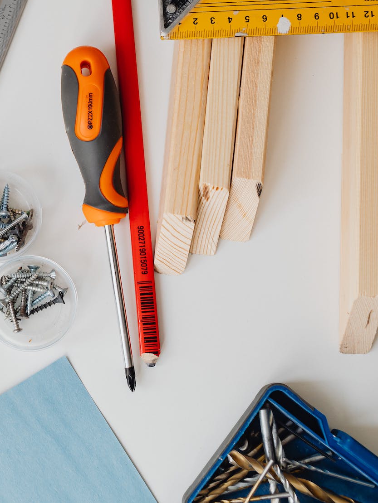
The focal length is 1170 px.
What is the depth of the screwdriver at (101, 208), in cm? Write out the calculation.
Edge pixels: (88, 45), (129, 388)
True size across the line of sight: about 21.1 cm
Size in the image = sqrt((129 - 88)^2 + (388 - 45)^2) = 345 px
Depth = focal length * true size / size in the image = 1170 * 21.1 / 345 = 71.6 cm
